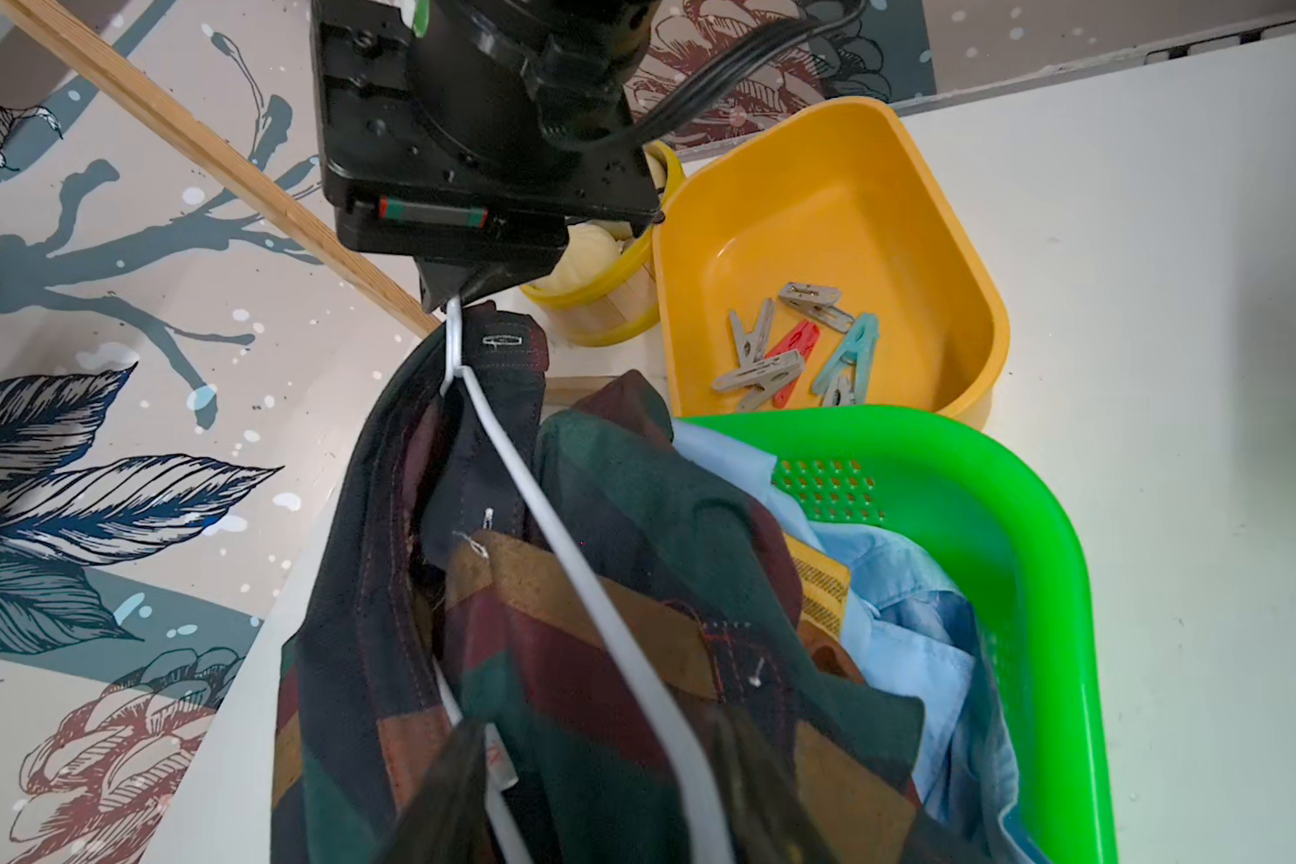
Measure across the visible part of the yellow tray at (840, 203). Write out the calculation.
Physical size ≈ 20.4 cm
Opposite edges: (652, 251), (984, 265)
Apparent size = sqrt((984 - 652)^2 + (265 - 251)^2) = 332 px
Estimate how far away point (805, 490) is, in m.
0.274
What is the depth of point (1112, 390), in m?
0.281
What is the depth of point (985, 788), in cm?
18.4
